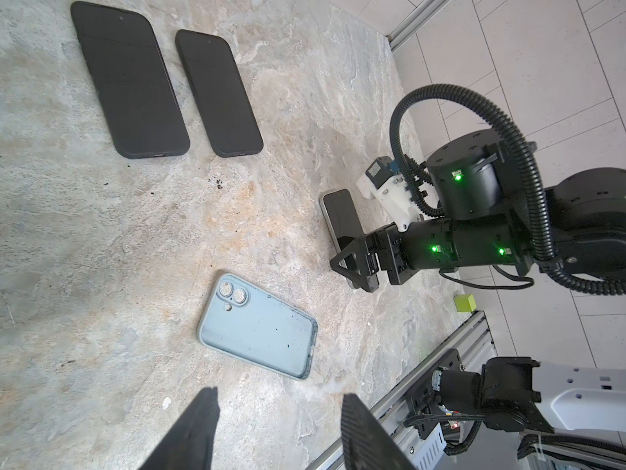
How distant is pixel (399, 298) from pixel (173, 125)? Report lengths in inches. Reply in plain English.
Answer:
The direct distance between pixel (173, 125) and pixel (399, 298) works out to 17.4 in.
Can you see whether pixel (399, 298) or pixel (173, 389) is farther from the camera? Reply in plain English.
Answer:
Given pixel (399, 298) and pixel (173, 389), the farther one from the lens is pixel (399, 298).
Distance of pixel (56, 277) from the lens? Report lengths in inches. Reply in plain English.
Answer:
Pixel (56, 277) is at a depth of 7.2 in.
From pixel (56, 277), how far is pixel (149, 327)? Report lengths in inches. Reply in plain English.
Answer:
Pixel (149, 327) lies at a distance from pixel (56, 277) of about 3.2 in.
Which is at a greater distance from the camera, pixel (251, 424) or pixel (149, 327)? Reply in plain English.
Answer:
Seen from the camera, of pixel (251, 424) and pixel (149, 327) the further one is pixel (251, 424).
